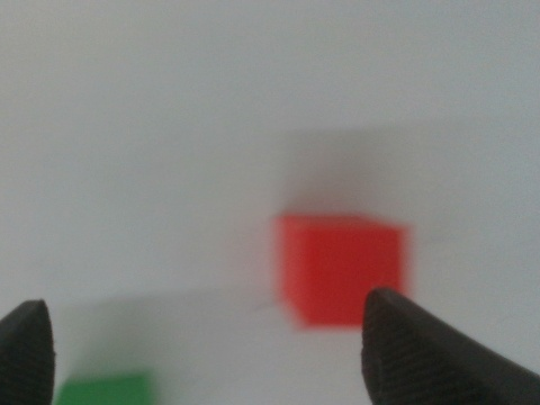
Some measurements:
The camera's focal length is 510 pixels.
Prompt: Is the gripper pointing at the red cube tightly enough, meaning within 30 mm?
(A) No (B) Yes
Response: (A) No

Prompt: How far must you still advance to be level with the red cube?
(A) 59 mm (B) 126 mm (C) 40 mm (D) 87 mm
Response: (D) 87 mm

